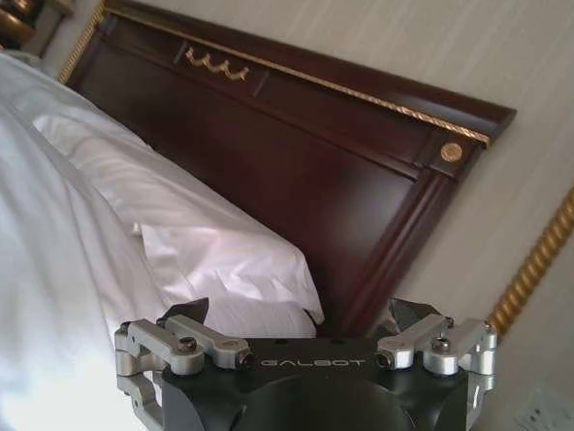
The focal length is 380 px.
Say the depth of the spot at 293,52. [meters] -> Around 1.180 m.
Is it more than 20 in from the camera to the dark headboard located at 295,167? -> Yes.
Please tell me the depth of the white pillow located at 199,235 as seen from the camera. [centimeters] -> About 61.9 cm from the camera.
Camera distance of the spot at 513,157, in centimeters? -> Roughly 85.1 cm.
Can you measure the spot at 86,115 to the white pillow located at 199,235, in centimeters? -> It's about 84.1 cm.
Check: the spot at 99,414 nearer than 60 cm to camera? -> Yes.
